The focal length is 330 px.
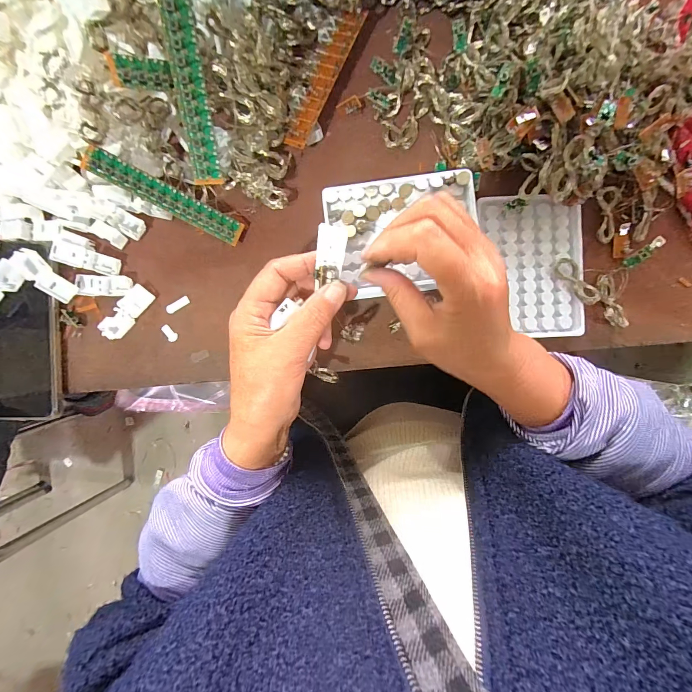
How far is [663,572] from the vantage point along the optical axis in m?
0.157

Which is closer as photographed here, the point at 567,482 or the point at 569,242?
the point at 567,482

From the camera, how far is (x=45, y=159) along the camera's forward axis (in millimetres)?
274

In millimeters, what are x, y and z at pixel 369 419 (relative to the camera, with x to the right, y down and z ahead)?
(32, 99, 440)

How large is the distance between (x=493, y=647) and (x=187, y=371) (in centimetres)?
30.8

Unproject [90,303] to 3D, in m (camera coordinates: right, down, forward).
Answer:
(-0.250, -0.041, 0.319)

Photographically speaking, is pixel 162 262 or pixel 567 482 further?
pixel 162 262

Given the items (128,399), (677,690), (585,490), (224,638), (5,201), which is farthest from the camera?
(128,399)

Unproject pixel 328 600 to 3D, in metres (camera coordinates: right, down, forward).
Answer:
(-0.010, 0.150, 0.192)

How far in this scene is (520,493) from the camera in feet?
0.741

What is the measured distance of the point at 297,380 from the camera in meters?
0.232

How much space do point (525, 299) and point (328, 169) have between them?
22.5cm

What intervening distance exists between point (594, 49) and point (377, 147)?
173 mm

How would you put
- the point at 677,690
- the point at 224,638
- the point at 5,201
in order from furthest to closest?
the point at 5,201 > the point at 224,638 > the point at 677,690

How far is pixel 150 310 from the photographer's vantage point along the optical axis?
316mm

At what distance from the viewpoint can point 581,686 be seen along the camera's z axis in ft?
0.491

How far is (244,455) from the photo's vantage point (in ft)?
0.790

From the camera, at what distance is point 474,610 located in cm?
18.8

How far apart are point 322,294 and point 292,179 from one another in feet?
0.491

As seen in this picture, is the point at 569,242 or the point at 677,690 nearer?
the point at 677,690

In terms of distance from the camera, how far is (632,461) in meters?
0.234

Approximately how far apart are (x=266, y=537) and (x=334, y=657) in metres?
0.074

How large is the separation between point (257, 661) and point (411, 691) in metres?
0.078
